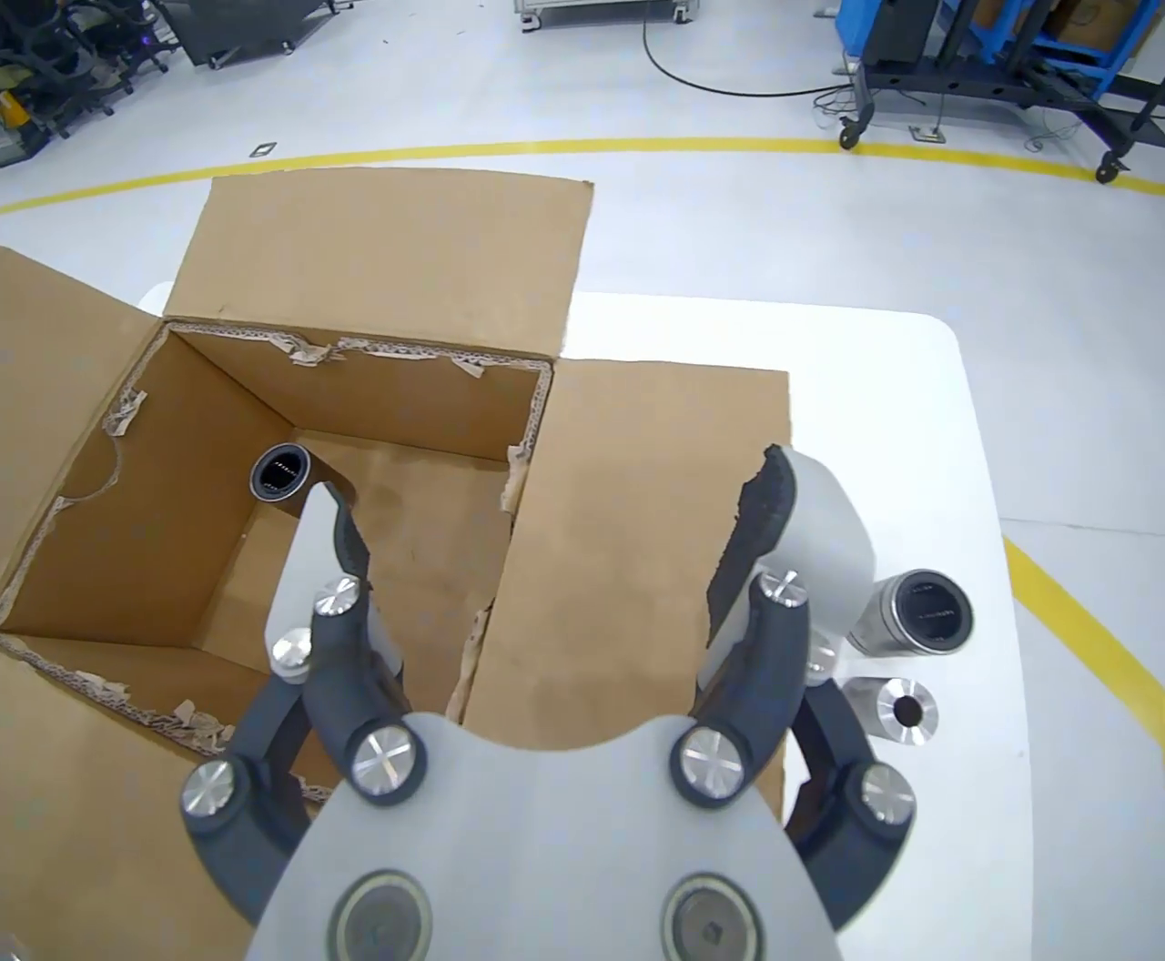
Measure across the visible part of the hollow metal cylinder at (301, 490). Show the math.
True size ~ 4.9 cm
Endpoints: (291, 514), (317, 456)
Size in pixels = sqrt((317 - 291)**2 + (514 - 456)**2) = 64 px
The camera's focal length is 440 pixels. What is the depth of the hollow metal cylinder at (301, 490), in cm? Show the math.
Distance = focal length * true size / size in pixels = 440 * 4.9 / 64 = 33.7 cm
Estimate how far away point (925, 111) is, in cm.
157.4
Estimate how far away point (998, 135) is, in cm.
148.5
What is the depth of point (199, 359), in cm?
32.8
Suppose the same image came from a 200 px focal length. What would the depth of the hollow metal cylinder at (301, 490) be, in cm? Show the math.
Distance = focal length * true size / size in pixels = 200 * 4.9 / 64 = 15.3 cm
